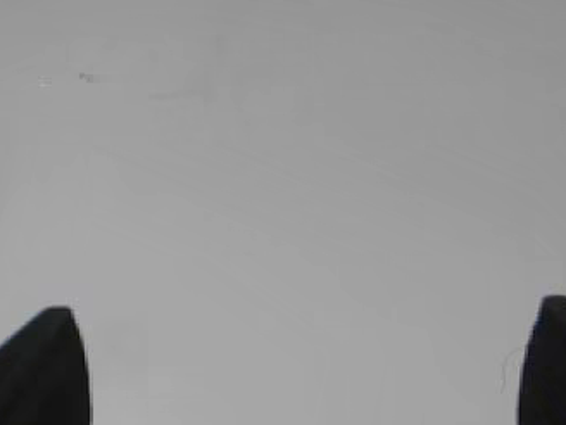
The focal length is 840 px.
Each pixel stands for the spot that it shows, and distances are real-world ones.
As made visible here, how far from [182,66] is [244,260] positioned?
0.132m

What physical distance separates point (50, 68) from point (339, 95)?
0.155 m

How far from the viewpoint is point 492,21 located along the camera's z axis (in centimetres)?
46.4

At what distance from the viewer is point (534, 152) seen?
405mm

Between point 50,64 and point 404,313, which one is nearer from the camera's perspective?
point 404,313

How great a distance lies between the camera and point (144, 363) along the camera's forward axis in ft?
1.131

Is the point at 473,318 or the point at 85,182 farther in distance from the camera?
the point at 85,182

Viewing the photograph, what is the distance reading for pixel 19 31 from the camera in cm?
47.5

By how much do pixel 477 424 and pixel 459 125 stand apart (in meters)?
0.157

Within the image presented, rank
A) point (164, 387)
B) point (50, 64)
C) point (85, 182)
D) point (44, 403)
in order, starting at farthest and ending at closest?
point (50, 64) > point (85, 182) > point (164, 387) > point (44, 403)

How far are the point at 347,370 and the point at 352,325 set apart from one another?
21mm

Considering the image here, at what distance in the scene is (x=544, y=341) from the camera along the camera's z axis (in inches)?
4.39

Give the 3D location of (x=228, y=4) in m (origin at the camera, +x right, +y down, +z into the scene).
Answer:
(-0.031, -0.119, 0.483)

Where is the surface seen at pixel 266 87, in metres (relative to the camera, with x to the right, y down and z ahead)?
(-0.008, -0.065, 0.440)

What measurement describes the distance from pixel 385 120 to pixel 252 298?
121 millimetres

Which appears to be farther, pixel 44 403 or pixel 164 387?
pixel 164 387

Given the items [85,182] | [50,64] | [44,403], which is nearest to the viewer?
[44,403]

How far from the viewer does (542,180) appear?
39.4 cm

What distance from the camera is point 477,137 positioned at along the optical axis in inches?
16.25

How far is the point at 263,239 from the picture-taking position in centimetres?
38.0

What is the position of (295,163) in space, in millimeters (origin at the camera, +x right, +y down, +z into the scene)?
(6, -24, 407)

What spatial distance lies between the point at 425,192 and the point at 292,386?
0.378 ft

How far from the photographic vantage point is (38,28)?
0.477 meters
